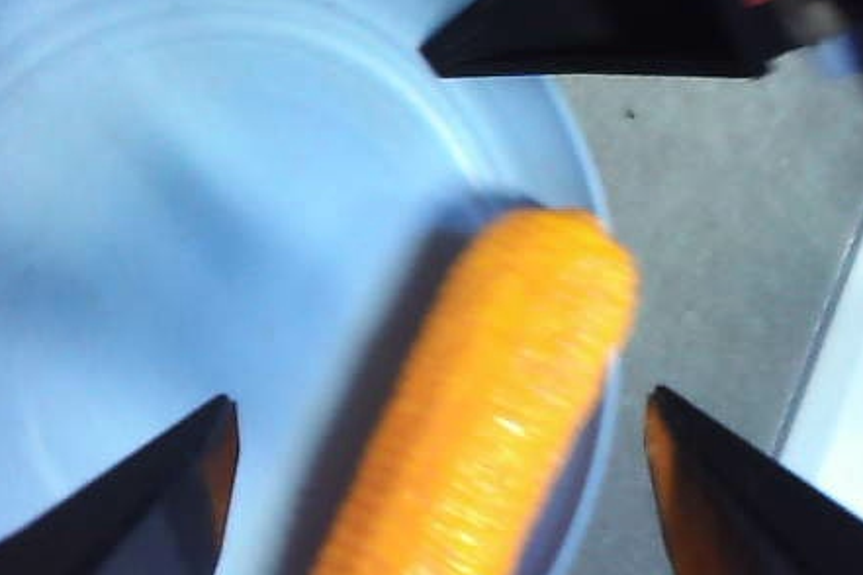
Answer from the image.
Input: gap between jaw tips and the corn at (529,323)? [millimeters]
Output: 114mm
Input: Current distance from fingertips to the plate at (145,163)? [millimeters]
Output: 143mm
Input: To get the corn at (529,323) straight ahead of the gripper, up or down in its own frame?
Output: down
